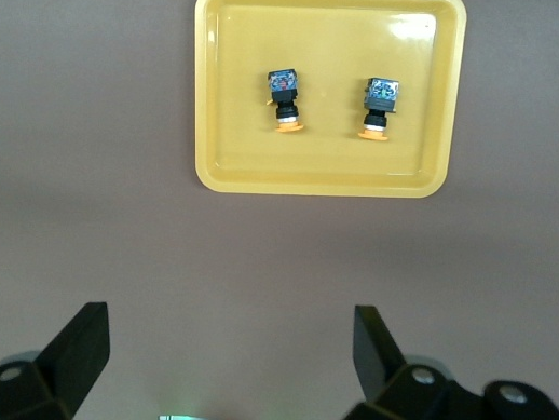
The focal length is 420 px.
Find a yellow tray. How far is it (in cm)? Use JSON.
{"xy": [342, 36], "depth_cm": 54.0}
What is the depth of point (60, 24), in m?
0.540
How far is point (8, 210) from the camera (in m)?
0.592
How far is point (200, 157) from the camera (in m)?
0.552
